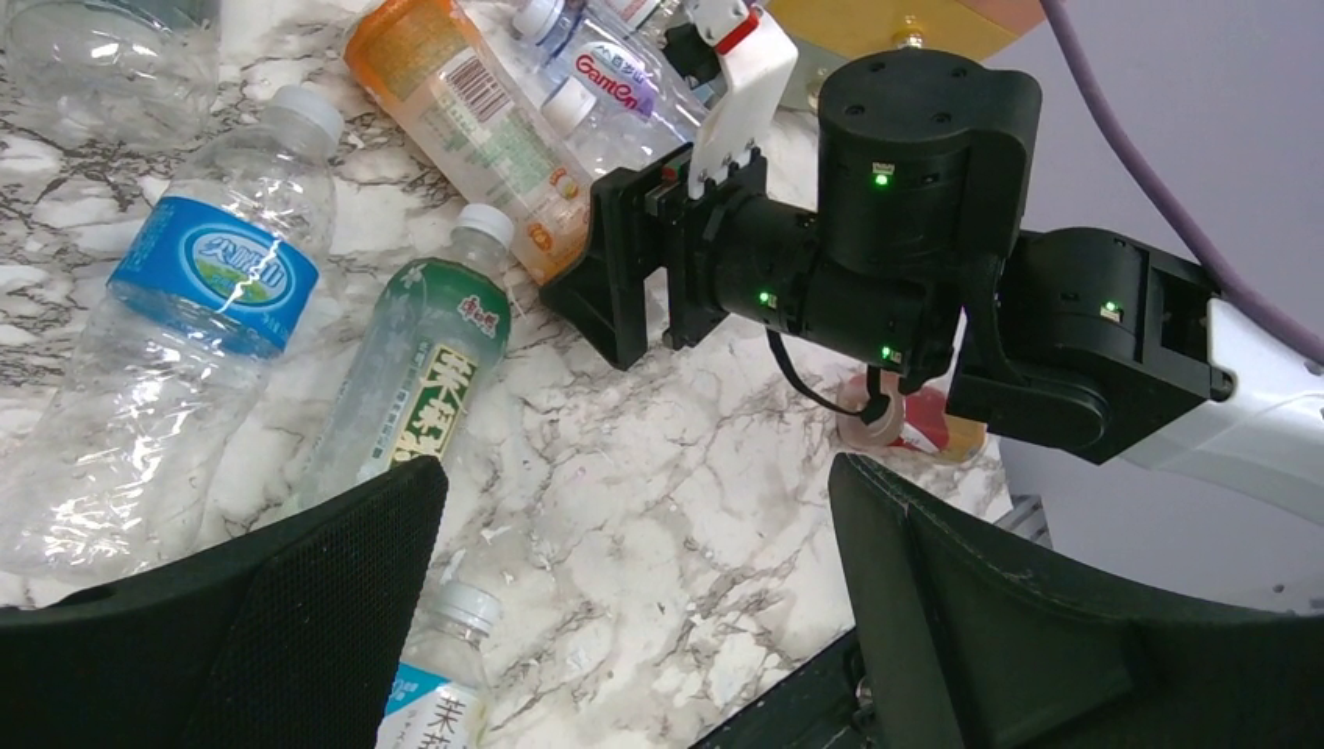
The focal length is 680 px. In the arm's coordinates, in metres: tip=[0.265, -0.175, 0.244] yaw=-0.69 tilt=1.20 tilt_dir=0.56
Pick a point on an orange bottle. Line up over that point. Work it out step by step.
Orange bottle: pixel (416, 63)
Where the gripper would land: (347, 500)
Error right in the image ≈ -0.001 m
Error up in the image ≈ 0.208 m
Image right, in the arm's axes = (cos(yaw), sin(yaw)) = (cos(-0.69), sin(-0.69)) = (0.771, -0.637)
Image up, in the arm's axes = (-sin(yaw), cos(yaw)) = (0.637, 0.771)
Move = error right * image right + error up * image up = -0.001 * (0.771, -0.637) + 0.208 * (0.637, 0.771) = (0.132, 0.161) m
Goal = tip + move = (0.265, -0.175) + (0.132, 0.161) = (0.397, -0.014) m
Distance to move = sqrt(0.132^2 + 0.161^2) = 0.208 m
Lined up before the move (within 0.02 m)? 0.208 >= 0.02, so no
